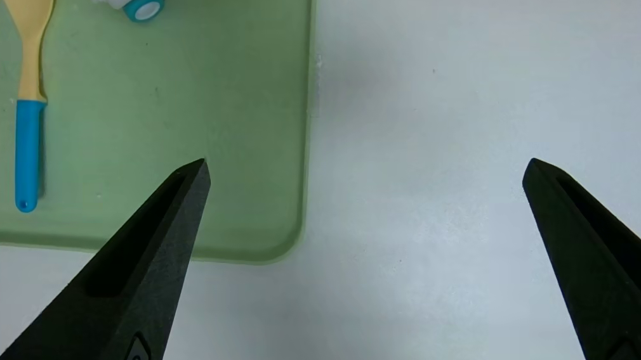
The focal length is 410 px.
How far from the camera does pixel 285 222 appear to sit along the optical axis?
11.55 inches

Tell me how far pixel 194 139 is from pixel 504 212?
0.221 metres

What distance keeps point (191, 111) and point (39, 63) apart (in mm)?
113

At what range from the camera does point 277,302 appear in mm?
302

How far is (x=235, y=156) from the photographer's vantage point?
291 millimetres

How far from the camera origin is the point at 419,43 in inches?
10.73

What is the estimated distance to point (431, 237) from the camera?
0.286 metres

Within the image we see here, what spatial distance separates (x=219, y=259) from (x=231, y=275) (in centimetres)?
1.5

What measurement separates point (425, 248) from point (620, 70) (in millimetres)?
172

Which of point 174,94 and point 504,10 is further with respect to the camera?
point 174,94

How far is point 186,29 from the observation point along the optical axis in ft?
0.929

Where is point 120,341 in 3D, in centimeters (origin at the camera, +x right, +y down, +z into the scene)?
(-3.3, 2.7, 6.7)

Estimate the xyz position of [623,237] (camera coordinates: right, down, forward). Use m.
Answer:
(0.064, 0.012, 0.084)

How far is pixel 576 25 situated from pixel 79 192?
36.2 centimetres

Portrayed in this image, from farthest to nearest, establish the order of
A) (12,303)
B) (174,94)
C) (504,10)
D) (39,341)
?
(12,303), (174,94), (504,10), (39,341)

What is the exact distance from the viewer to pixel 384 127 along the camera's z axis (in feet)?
0.920

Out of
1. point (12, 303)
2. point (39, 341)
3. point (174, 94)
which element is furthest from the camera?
point (12, 303)

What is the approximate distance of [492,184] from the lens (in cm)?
27.9

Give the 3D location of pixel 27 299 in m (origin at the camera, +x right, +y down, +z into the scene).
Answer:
(-0.227, 0.093, 0.320)

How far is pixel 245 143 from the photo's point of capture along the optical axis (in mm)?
289

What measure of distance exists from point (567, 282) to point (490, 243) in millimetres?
201

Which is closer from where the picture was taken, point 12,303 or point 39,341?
point 39,341
